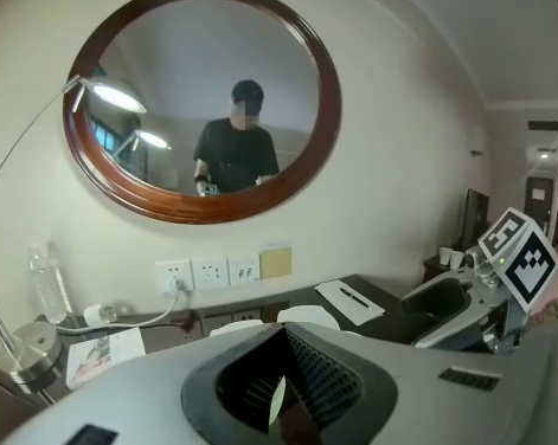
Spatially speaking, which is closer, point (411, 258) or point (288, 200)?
point (288, 200)

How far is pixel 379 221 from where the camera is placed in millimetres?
702

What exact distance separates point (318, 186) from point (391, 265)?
601 mm

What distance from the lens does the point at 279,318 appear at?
405 mm

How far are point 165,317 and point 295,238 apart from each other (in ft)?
1.437

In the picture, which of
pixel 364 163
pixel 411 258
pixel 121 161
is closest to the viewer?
pixel 121 161

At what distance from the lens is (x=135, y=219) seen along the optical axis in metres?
0.374

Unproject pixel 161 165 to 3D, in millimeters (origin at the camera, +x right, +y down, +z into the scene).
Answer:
(-277, -138, 374)

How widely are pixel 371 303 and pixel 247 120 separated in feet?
2.056

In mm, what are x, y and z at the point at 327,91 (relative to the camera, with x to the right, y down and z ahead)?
(157, -436, 512)

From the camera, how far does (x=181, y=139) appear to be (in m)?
0.384

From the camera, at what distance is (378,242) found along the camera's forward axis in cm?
71.9

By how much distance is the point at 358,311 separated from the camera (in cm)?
43.5

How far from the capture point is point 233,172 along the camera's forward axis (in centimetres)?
44.3

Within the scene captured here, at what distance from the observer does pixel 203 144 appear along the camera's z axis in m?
0.405

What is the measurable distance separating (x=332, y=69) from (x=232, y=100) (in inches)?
14.99

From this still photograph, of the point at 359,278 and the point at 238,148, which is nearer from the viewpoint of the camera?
the point at 238,148

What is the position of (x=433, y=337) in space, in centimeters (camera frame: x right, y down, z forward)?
(15.6, 11.5, 12.5)

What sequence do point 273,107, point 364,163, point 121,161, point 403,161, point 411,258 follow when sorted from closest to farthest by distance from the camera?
point 121,161
point 273,107
point 364,163
point 403,161
point 411,258

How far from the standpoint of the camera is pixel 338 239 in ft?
2.042

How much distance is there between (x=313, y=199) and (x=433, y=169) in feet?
2.971

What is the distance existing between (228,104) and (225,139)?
0.094m

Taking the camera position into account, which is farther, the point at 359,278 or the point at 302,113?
the point at 359,278
